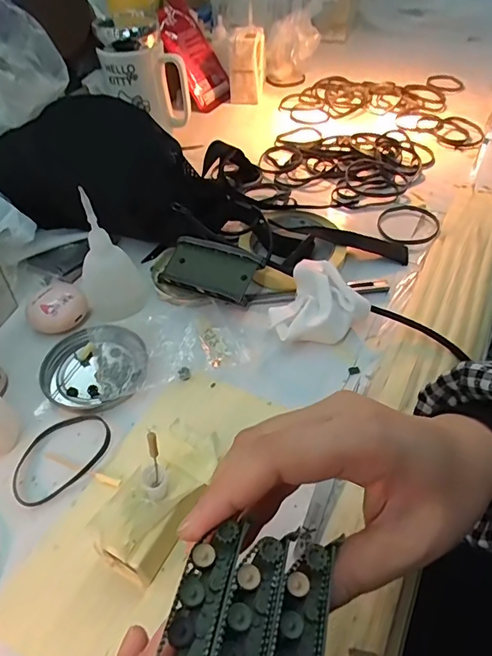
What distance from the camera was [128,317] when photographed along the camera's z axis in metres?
0.392

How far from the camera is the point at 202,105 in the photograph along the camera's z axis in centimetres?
70.3

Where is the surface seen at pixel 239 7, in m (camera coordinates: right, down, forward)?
(-0.012, -0.546, 0.808)

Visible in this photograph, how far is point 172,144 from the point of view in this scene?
1.505ft

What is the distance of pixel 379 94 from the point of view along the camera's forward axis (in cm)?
69.6

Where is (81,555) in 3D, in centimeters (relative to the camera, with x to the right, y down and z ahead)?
(-9.5, 13.2, 27.4)

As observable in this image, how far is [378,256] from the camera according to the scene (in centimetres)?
43.9

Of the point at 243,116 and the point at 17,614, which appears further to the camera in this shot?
the point at 243,116

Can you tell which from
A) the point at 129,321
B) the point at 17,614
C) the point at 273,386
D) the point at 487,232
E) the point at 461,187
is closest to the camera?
the point at 17,614

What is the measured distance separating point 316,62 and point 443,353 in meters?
0.785

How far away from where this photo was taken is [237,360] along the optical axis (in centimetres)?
36.2

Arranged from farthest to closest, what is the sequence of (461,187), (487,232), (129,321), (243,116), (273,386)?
(243,116) → (461,187) → (487,232) → (129,321) → (273,386)

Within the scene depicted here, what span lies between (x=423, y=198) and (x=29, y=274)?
1.343 ft

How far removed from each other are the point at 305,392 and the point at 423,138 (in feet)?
1.410

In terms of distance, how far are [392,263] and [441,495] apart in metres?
0.287

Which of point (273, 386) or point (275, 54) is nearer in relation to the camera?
point (273, 386)

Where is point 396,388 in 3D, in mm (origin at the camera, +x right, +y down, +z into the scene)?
(109, 44, 343)

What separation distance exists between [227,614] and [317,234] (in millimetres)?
344

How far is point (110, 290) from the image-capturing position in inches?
15.13

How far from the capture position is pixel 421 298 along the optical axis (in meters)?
0.398

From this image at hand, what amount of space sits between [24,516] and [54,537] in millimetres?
26

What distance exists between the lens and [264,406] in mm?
344
